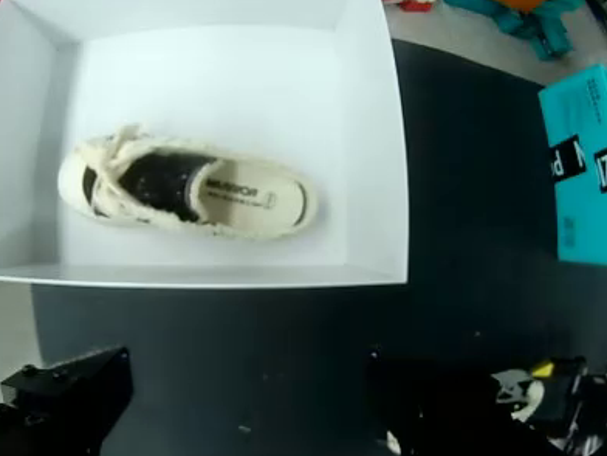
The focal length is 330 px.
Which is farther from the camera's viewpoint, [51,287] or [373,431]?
[373,431]

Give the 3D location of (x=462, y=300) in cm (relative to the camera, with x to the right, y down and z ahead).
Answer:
(21.0, 9.0, 38.6)

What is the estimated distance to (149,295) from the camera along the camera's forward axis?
1.044ft

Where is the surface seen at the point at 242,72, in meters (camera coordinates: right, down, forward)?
(-0.065, -0.180, 0.341)

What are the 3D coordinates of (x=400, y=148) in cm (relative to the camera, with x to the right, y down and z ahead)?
(7.0, -5.7, 22.3)

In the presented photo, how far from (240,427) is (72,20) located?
1.767 ft

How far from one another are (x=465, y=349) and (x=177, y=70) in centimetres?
50.6

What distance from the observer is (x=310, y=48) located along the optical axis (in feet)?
1.169

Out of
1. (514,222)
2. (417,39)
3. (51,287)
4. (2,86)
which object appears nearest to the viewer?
(2,86)

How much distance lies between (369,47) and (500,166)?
0.274 meters

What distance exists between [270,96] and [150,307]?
0.879ft

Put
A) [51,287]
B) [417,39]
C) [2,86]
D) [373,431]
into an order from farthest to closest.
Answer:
[417,39]
[373,431]
[51,287]
[2,86]

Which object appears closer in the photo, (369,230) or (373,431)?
(369,230)

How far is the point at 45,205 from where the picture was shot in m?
0.295

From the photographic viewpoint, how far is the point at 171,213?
0.846 ft

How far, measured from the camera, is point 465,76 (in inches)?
15.82

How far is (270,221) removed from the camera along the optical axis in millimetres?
309

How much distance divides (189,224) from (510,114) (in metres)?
0.484

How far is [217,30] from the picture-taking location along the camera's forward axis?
338 millimetres

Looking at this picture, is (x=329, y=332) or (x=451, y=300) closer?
(x=329, y=332)

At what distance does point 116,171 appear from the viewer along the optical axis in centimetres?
25.2

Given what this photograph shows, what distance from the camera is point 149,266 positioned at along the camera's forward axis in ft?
1.035

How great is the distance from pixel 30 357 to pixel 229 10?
4.188ft
